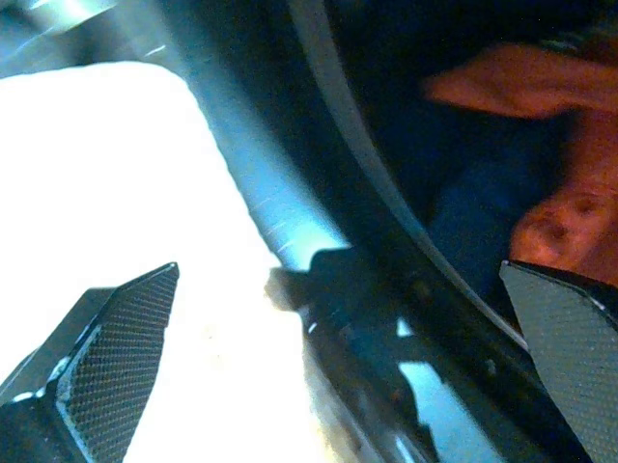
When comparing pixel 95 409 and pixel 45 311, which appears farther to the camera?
pixel 45 311

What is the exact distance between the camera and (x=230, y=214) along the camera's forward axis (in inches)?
7.99

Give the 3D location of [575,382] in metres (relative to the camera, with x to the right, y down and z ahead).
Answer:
(0.054, 0.031, 0.075)

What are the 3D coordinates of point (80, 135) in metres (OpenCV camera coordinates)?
(-0.122, -0.052, 0.202)

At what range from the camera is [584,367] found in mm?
73

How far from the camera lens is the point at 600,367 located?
70mm

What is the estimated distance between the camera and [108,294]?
0.250 feet

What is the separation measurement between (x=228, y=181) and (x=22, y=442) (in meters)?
0.159

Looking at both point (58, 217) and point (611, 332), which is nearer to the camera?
point (611, 332)

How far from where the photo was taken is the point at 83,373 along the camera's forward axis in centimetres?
6.4

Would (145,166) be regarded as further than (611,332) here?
Yes

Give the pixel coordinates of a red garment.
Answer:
(595, 164)

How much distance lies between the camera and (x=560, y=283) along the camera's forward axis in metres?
0.078

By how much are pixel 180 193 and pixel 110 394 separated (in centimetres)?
14.4

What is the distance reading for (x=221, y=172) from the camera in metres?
0.203

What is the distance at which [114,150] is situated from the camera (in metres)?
0.203

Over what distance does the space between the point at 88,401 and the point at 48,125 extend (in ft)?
0.617
